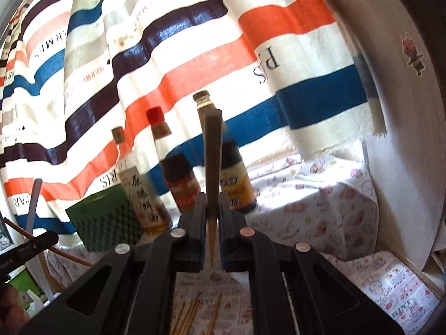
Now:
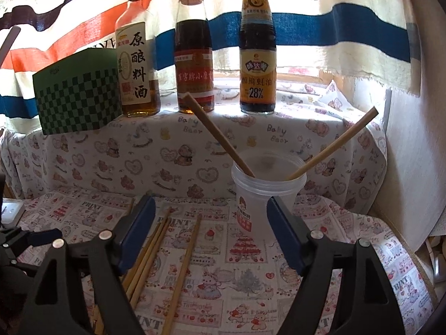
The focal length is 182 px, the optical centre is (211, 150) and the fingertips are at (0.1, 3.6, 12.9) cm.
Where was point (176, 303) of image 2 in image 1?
out of view
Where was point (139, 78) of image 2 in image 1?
[148, 209]
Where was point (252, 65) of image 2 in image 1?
[225, 182]
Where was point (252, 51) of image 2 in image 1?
[220, 171]
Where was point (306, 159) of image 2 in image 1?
[294, 233]
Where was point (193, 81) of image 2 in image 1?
[187, 205]
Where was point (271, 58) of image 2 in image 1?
[238, 170]
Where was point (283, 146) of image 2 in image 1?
[270, 233]
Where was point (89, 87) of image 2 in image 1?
[115, 223]
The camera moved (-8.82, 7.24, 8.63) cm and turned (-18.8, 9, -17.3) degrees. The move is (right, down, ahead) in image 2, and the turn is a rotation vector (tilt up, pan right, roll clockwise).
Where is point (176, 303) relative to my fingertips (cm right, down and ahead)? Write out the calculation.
Match in image 1: out of view, so can't triangulate
Estimated depth ≈ 13.9 cm
Right of the camera ≈ -3.7 cm
Down from the camera ≈ 16.3 cm
Offset = (right, down, depth) - fingertips = (-3.7, 16.3, 13.9) - (0.1, 3.6, 12.9) = (-3.8, 12.7, 1.0) cm
Would closing now pinch that exact spot? no
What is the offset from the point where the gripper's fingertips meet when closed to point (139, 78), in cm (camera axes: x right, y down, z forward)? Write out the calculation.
Match in image 1: (148, 209)
Lens distortion: too large to triangulate
Estimated depth ≈ 26.3 cm
Right of the camera ≈ -11.8 cm
Down from the camera ≈ -11.6 cm
Offset = (right, down, depth) - fingertips = (-11.8, -11.6, 26.3) - (0.1, 3.6, 12.9) = (-11.9, -15.2, 13.4) cm
Would closing now pinch that exact spot? no
